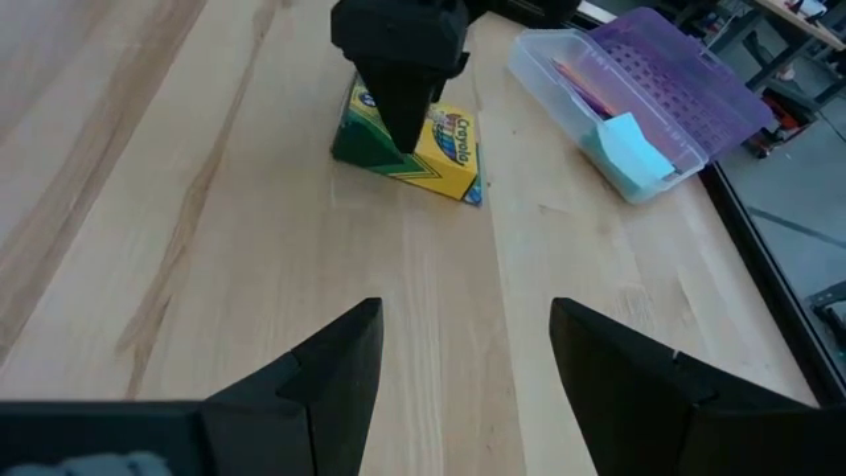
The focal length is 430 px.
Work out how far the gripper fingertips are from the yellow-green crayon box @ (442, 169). 7.7 inches
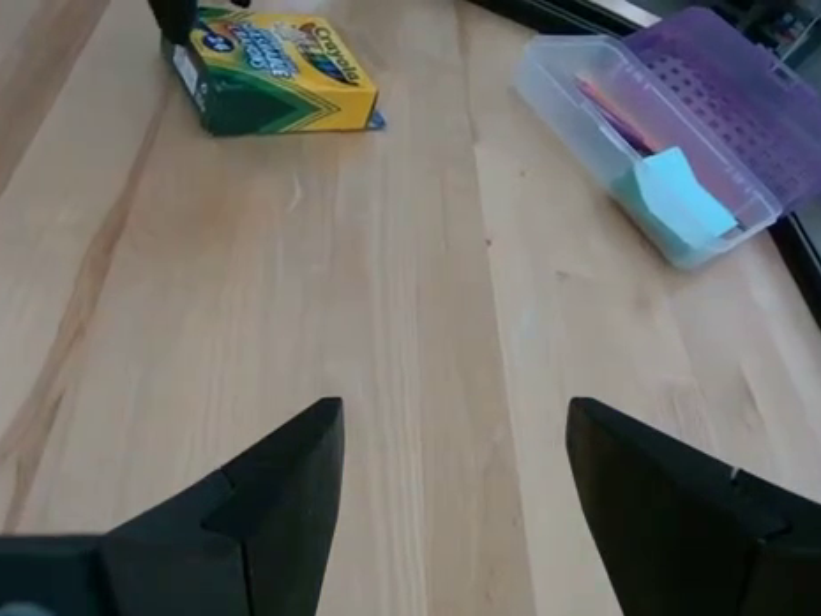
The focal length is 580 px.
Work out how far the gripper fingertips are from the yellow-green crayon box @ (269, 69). 10.0 inches
